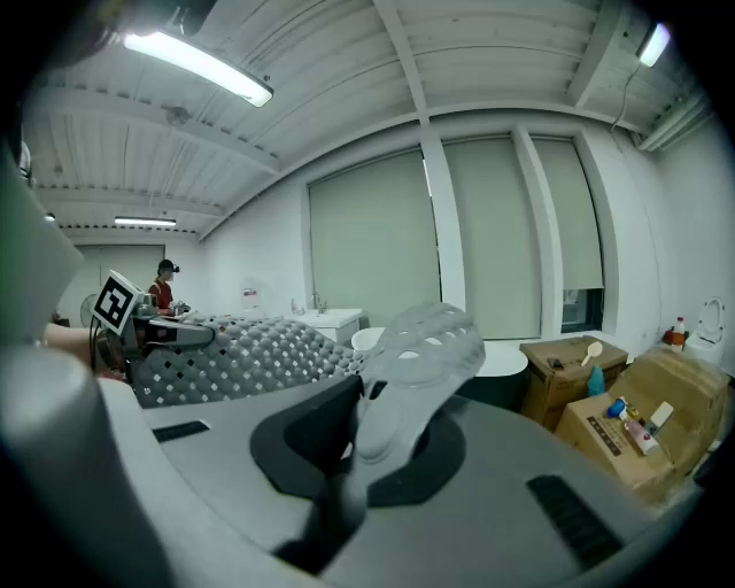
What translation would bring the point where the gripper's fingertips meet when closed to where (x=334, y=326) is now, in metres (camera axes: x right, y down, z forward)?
(-0.271, 0.230, 1.284)

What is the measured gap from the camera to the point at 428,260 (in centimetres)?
164.8

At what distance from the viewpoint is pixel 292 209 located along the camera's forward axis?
2.102 m

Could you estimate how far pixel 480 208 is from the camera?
1410 millimetres

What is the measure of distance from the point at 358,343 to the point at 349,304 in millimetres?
794

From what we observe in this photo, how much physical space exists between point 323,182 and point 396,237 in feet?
4.319

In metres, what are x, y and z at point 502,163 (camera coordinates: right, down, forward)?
(1.348, -1.298, 1.245)

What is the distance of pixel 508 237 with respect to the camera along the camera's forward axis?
133.5cm

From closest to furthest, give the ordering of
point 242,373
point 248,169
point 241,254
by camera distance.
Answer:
point 242,373
point 248,169
point 241,254

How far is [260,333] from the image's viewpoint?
0.942ft

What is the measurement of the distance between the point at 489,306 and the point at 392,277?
3.340 ft

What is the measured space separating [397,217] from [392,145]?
0.838 meters

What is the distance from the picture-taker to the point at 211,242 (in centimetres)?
331.7

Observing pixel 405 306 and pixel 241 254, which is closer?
pixel 405 306

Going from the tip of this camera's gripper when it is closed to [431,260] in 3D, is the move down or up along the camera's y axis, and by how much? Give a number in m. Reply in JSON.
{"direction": "up", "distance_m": 0.370}

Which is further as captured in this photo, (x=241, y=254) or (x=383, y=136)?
(x=241, y=254)

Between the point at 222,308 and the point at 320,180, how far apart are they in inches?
134.97

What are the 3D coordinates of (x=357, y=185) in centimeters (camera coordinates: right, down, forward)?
(-13.0, -127.4, 187.4)

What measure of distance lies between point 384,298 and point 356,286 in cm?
35.4

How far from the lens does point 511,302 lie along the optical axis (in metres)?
1.374

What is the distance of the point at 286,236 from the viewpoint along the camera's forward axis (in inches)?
85.32

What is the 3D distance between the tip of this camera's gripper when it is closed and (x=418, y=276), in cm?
168.7

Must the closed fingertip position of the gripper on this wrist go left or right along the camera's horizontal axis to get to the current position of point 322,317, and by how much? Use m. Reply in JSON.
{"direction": "left", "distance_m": 0.464}

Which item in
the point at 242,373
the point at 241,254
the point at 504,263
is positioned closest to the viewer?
the point at 242,373

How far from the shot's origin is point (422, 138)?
1.411 meters

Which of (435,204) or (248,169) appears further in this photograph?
(248,169)

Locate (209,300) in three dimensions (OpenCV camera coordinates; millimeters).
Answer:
(-4087, 206, 3536)
